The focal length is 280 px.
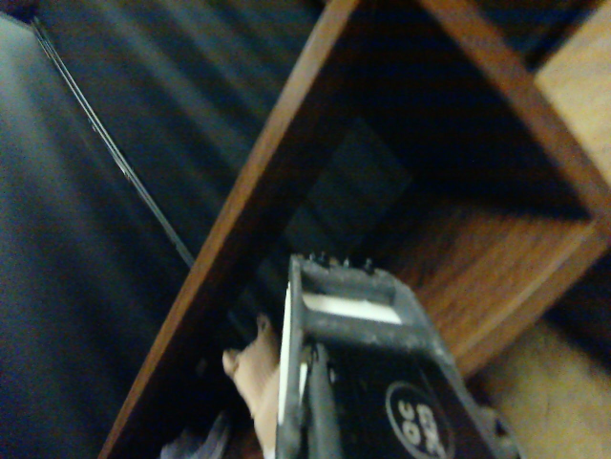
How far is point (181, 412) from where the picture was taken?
321mm
